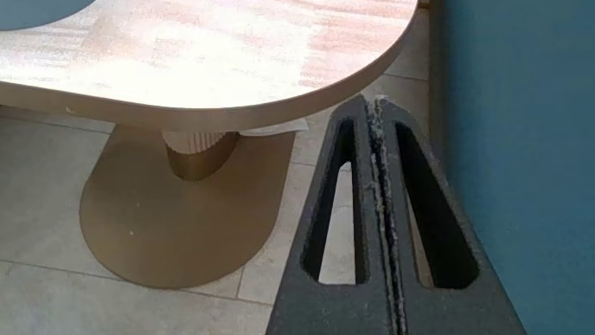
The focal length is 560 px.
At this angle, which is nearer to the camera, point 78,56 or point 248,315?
point 78,56

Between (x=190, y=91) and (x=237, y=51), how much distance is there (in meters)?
0.042

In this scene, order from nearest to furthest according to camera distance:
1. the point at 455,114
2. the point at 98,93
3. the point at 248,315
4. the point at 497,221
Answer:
the point at 98,93 → the point at 497,221 → the point at 455,114 → the point at 248,315

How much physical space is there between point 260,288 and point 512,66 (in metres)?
0.571

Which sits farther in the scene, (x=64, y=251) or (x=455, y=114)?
(x=64, y=251)

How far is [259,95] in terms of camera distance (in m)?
0.310

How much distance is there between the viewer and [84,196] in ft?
3.620

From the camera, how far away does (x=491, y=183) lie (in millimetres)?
685

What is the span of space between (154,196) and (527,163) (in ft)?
2.312

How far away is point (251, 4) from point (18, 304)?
2.732 feet

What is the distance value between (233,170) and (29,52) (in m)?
0.835

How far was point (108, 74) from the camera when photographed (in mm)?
315

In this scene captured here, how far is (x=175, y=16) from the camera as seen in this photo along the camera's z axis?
350 millimetres

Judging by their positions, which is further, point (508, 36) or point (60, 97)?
point (508, 36)

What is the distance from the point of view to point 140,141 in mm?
1189

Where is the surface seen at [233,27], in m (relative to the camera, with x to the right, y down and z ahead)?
(-0.040, -0.088, 0.346)

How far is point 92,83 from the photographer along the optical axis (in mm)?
309

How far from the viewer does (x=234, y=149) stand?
1.186m

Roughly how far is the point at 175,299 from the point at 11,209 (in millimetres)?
377

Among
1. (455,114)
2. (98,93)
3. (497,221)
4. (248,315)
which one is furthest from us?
(248,315)

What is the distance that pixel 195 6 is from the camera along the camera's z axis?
0.358 m

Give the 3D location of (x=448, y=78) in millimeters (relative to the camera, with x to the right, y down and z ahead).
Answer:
(231, -137, 844)

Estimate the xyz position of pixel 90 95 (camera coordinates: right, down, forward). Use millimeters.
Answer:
(-112, -39, 304)
